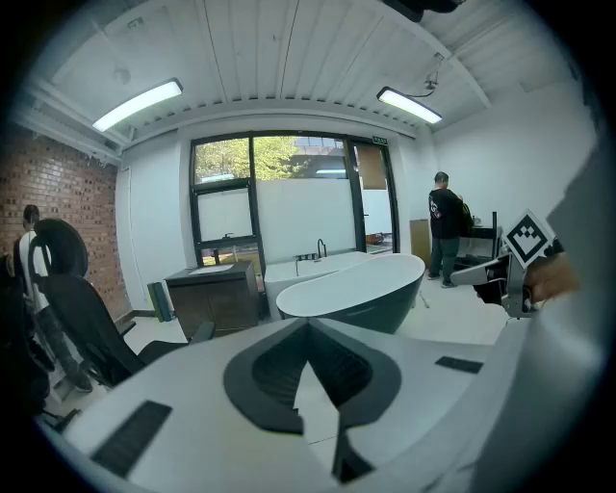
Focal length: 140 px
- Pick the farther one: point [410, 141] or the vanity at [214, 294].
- point [410, 141]
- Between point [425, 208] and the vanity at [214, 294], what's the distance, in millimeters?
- 4404mm
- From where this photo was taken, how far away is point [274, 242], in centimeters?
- 247.9cm
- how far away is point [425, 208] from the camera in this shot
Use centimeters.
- 297.5cm
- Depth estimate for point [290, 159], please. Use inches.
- 96.4in
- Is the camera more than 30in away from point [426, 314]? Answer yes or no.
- yes
